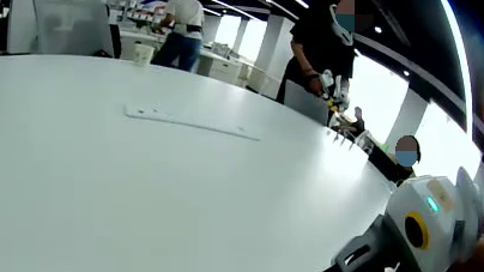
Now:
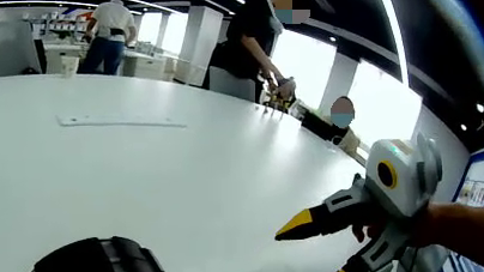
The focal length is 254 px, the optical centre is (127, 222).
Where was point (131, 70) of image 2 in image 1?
[205, 69]
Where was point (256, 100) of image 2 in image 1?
[327, 123]
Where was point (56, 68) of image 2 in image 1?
[130, 56]
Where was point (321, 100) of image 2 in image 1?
[388, 135]
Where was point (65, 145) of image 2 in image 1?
[126, 139]
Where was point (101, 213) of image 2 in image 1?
[152, 228]
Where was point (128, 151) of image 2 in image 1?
[194, 158]
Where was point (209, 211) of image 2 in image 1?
[270, 246]
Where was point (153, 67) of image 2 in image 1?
[228, 71]
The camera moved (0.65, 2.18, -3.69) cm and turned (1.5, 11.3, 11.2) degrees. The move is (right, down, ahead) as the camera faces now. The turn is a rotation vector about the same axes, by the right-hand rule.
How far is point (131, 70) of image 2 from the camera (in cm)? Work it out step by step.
Same point in image 1: (205, 69)
Lens distortion: too large to triangulate
Depth by eye ≈ 316.6 cm
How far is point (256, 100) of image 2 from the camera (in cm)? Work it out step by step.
Same point in image 1: (327, 123)
Lens distortion: too large to triangulate
Depth by eye ≈ 141.7 cm
